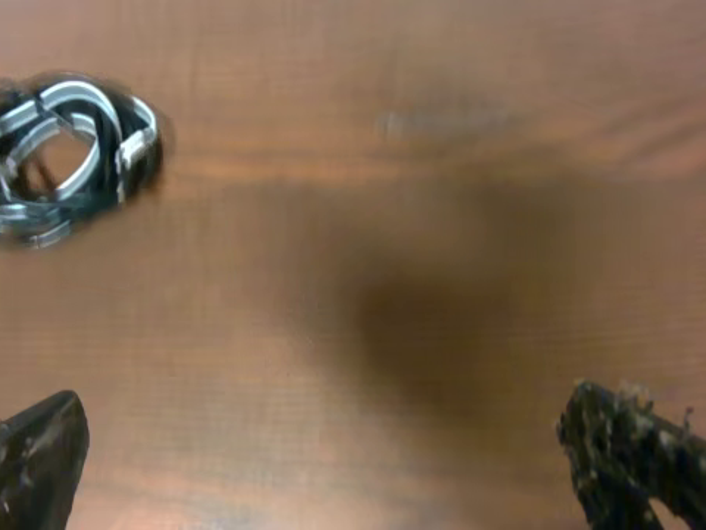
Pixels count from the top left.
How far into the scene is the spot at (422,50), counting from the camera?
About 0.325 m.
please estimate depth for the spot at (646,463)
About 0.079 m.
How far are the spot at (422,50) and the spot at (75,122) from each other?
About 0.230 m.
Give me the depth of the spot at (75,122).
About 0.282 m.
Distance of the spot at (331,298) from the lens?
About 0.262 m.
